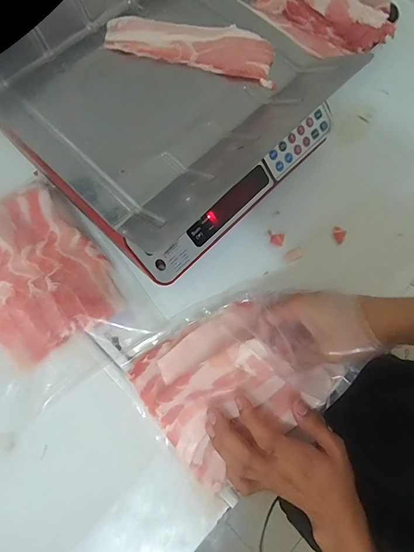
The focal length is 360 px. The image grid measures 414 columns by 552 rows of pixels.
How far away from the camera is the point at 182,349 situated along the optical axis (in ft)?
1.37

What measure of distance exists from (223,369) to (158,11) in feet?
1.60

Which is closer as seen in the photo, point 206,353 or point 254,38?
point 206,353

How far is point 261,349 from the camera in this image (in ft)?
1.26

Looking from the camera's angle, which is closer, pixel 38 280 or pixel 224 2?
pixel 38 280

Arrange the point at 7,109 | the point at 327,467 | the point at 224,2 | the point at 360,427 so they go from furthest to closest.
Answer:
the point at 360,427
the point at 224,2
the point at 7,109
the point at 327,467

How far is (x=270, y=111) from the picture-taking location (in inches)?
16.70

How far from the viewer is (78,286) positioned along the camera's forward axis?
0.44m

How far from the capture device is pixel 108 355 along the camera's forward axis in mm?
443

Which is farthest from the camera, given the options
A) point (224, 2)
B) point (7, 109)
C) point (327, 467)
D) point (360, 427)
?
point (360, 427)

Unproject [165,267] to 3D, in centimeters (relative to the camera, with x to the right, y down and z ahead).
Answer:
(-5.0, -1.0, 43.5)

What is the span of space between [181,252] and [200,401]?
0.17m

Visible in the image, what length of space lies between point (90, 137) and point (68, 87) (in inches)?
3.06

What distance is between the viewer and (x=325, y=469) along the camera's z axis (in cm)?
37.2

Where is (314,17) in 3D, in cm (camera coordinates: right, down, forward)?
(17.4, -41.5, 57.9)

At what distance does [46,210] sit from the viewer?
0.48 meters

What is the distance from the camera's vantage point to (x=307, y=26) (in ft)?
1.85

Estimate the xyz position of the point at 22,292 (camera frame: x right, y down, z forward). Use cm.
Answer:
(-22.2, 1.9, 43.3)

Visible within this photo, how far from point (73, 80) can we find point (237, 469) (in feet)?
1.63

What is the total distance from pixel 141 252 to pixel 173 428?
20.0cm

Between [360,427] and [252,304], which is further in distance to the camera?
[360,427]

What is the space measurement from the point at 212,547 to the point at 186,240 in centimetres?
126.7

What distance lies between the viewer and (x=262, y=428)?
360 millimetres
